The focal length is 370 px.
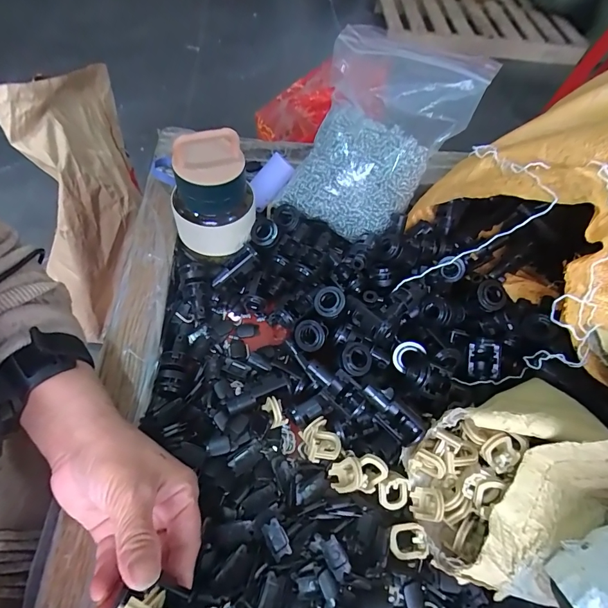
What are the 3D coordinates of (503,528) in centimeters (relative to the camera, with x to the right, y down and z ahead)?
(13.0, 14.6, 24.1)

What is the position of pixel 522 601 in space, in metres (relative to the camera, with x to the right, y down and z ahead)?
(0.148, 0.201, 0.251)

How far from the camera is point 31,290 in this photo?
269 millimetres

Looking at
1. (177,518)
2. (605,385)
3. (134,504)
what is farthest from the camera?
(605,385)

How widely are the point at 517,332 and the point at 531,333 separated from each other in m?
0.011

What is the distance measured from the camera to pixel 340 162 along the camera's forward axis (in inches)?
14.16

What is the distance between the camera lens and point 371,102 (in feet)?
1.252

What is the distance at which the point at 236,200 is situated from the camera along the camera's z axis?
0.339m

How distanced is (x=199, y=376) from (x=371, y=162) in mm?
252

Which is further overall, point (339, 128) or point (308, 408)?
point (339, 128)

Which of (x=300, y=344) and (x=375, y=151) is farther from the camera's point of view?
(x=375, y=151)

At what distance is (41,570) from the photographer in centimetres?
24.0

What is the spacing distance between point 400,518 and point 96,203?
769 millimetres

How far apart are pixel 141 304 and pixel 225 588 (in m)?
0.232

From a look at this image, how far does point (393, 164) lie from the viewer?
35.4 centimetres

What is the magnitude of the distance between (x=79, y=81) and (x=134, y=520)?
2.834 ft

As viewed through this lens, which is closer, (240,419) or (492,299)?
(240,419)

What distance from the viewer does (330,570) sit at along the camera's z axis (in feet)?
0.805

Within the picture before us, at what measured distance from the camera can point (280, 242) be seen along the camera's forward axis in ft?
1.193

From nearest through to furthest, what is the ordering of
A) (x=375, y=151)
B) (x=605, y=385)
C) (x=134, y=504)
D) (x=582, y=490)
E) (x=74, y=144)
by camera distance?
(x=134, y=504) → (x=582, y=490) → (x=605, y=385) → (x=375, y=151) → (x=74, y=144)

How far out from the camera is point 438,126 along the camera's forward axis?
1.234 ft

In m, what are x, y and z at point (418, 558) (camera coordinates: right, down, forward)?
(0.079, 0.176, 0.256)

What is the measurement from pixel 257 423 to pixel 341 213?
0.718 feet
